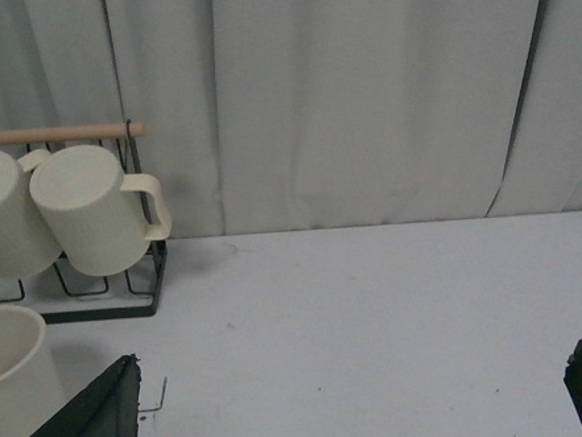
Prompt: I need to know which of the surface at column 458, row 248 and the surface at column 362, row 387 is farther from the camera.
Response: the surface at column 458, row 248

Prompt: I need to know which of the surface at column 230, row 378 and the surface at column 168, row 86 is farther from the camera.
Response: the surface at column 168, row 86

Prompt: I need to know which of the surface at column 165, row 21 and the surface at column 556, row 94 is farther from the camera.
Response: the surface at column 556, row 94

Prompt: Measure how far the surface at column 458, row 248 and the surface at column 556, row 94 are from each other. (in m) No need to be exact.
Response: roughly 0.20 m

